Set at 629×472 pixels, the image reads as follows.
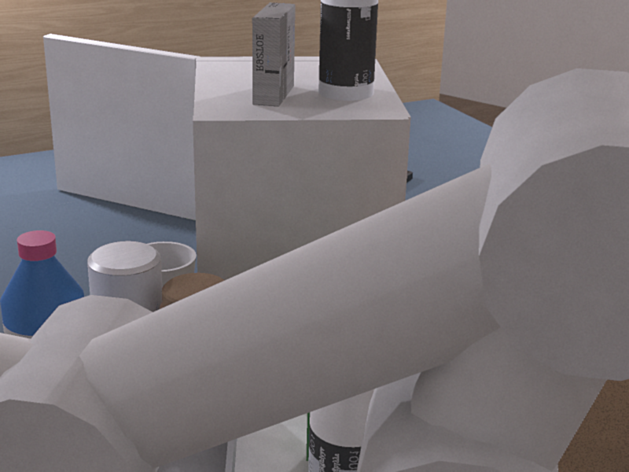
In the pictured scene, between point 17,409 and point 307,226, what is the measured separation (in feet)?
1.733

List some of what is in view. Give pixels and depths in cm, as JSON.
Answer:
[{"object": "box", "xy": [273, 53], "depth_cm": 98.3}]

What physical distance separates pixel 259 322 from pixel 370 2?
0.583 meters

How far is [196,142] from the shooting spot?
38.01 inches

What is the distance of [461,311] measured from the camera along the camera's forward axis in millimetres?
453

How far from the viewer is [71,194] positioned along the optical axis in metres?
1.336

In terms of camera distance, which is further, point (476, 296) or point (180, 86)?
point (180, 86)

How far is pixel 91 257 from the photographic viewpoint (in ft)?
2.911

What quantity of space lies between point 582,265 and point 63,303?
0.499 m

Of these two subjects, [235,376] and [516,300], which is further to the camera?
[235,376]

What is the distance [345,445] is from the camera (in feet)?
2.290

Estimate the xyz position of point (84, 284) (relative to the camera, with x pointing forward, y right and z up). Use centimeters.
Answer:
(110.1, -25.8, -5.4)

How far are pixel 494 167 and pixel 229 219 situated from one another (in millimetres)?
577

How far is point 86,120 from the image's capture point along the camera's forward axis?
4.192 feet

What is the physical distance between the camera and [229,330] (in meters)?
0.501

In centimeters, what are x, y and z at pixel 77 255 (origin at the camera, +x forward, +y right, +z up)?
(116.7, -28.3, -2.3)

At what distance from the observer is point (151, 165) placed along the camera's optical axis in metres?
1.259

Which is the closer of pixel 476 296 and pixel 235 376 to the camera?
pixel 476 296
